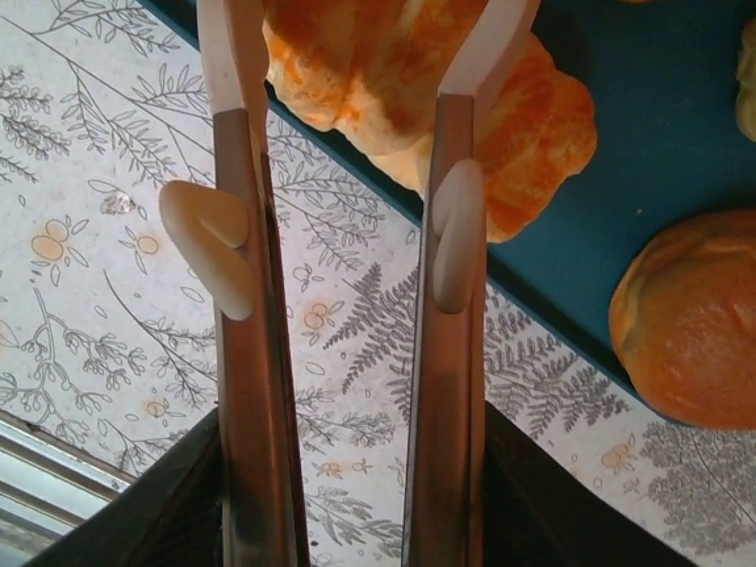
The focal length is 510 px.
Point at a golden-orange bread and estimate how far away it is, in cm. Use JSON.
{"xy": [684, 307], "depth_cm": 18.2}
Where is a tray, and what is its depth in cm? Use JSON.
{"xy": [672, 159], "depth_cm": 19.6}
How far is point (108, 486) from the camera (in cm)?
26.7
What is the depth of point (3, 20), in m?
0.17
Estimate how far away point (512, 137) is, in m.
0.14
